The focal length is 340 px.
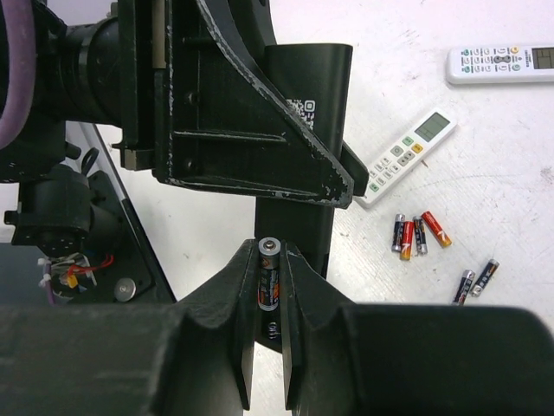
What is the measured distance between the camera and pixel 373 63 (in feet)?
1.538

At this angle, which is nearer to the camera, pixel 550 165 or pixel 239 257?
pixel 239 257

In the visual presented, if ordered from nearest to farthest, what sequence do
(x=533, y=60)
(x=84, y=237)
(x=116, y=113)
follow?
1. (x=116, y=113)
2. (x=84, y=237)
3. (x=533, y=60)

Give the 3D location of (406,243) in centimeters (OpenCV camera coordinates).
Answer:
(14.5, 4.1, 37.5)

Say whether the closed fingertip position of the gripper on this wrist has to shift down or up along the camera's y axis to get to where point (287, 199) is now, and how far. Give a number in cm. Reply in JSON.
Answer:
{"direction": "up", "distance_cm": 2.2}

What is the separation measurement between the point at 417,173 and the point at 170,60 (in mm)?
343

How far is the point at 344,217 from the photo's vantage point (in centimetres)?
40.9

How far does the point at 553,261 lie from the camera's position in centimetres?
34.8

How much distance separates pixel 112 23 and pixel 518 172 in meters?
0.421

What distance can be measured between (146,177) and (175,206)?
6.9 centimetres

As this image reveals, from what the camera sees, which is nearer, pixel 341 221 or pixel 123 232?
pixel 341 221

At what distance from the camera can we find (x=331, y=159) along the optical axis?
0.449 feet

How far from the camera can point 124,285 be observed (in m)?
0.431

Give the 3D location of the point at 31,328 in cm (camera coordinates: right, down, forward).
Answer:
(-2.3, 1.2, 3.2)

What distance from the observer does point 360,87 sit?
0.462 m

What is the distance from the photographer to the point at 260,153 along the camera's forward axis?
14.8cm

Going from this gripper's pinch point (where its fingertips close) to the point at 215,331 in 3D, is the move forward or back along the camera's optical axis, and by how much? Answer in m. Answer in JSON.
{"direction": "back", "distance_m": 0.104}

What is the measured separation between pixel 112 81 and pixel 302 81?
0.095 metres

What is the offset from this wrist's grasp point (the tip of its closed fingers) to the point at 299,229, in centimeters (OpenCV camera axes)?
(1.4, -0.8, 0.7)

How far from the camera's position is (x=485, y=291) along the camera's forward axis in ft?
1.155

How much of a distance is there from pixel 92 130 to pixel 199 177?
1.554 feet

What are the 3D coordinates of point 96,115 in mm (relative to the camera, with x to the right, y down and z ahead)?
(-99, -51, 188)

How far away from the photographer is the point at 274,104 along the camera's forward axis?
0.138m

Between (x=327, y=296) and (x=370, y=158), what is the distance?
0.366m

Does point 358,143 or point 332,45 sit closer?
point 332,45

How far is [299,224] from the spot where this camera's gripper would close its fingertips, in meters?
0.019

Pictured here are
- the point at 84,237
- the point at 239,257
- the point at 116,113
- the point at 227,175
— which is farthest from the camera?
the point at 84,237
